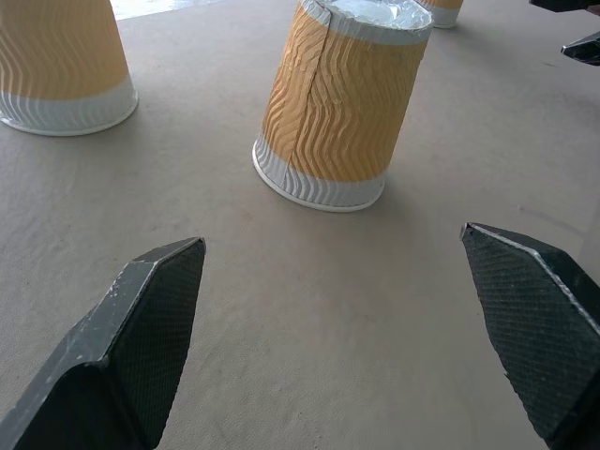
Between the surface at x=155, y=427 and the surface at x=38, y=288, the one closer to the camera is the surface at x=155, y=427.
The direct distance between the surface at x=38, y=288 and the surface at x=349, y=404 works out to 11 centimetres.
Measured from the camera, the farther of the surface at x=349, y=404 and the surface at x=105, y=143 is the surface at x=105, y=143.
